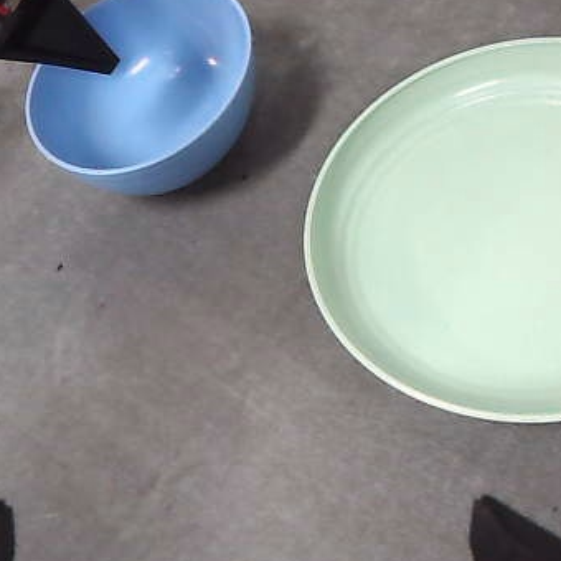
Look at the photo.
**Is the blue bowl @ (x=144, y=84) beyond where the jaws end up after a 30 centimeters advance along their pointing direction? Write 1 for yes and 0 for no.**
1

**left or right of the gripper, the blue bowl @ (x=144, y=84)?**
left

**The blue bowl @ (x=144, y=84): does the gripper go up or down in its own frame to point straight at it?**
up

